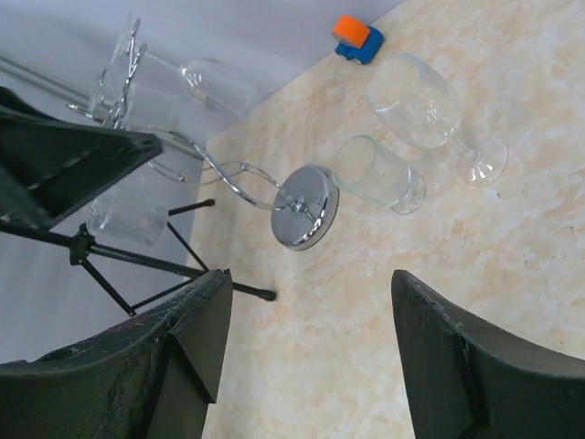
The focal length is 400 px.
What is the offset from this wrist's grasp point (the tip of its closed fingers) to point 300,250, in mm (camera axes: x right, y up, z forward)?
(8, -29, 502)

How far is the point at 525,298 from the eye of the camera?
1.221 feet

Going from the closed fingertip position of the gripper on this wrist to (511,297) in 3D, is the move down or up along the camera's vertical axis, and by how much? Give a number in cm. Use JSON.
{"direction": "down", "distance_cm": 5.7}

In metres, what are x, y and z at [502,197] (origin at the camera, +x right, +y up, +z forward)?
(0.232, 0.025, 0.420)

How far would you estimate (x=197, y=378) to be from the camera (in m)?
0.107

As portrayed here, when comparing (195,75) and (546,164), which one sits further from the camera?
(195,75)

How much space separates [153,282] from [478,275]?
2.444ft

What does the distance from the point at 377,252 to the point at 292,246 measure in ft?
0.547

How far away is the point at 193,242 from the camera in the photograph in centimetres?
96.2

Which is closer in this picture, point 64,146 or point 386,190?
point 64,146

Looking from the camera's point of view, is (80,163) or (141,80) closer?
(80,163)

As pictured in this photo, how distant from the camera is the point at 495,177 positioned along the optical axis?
43.3cm

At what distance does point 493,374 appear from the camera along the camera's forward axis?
0.205 ft

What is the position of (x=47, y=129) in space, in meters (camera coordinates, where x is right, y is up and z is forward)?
(-0.142, 0.052, 0.238)

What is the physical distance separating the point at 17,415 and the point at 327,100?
731 millimetres

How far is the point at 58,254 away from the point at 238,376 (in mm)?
455

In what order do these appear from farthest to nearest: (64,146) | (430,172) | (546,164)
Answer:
1. (430,172)
2. (546,164)
3. (64,146)

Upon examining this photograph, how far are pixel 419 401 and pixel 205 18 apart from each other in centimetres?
77.7

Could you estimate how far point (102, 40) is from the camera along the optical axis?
79.8 centimetres

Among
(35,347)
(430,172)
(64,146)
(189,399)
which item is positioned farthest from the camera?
(35,347)

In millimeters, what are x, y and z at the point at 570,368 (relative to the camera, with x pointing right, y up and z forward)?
(44, -23, 59)

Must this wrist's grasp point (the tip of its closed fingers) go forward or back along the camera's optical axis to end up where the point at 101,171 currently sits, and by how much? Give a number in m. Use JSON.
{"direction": "forward", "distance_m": 0.103}

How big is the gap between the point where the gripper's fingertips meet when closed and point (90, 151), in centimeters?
17.4

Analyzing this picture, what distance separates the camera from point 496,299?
392 mm

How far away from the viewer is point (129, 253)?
0.661 meters

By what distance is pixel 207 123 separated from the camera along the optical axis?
1.024m

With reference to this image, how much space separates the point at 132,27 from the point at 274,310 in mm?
589
